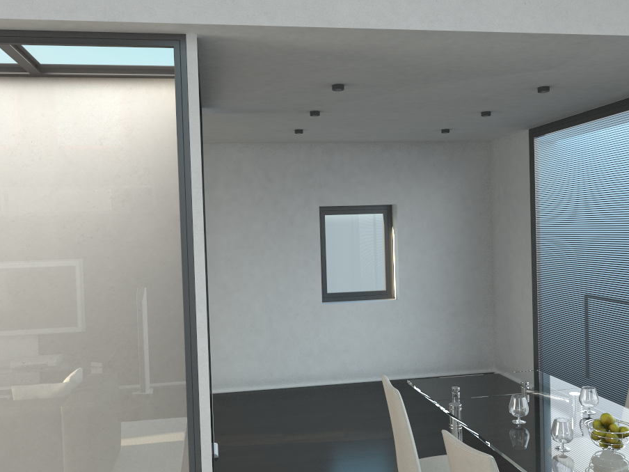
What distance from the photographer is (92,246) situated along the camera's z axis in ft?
9.51

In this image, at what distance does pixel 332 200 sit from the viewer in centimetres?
690

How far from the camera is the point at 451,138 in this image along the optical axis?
6863mm

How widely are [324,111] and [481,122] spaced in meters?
1.70

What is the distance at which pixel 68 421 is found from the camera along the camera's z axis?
114 inches

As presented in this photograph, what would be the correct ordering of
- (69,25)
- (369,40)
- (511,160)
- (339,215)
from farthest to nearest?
(339,215) > (511,160) > (369,40) > (69,25)

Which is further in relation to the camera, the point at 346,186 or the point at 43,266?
the point at 346,186

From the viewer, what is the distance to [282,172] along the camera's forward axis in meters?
6.80

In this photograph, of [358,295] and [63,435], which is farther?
[358,295]

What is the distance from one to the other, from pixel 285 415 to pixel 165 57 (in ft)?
12.6

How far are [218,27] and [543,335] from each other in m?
4.69

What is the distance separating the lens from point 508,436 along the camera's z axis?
9.61 feet

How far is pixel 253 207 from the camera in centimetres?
675

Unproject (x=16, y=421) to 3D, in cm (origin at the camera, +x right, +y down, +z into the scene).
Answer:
(-137, 85, 285)

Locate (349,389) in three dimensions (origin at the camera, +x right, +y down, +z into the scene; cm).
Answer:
(38, 166, 665)

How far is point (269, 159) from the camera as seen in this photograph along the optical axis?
6778 mm

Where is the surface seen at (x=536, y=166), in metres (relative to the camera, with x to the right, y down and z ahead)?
(2.24, -0.70, 6.22)

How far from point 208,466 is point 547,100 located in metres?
3.69

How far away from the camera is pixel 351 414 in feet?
18.9

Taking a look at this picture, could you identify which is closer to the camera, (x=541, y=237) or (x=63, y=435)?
(x=63, y=435)

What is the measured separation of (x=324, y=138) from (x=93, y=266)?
13.2 ft

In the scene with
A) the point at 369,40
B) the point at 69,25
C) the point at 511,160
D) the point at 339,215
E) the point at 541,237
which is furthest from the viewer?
the point at 339,215

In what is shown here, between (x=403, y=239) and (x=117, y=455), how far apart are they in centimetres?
467
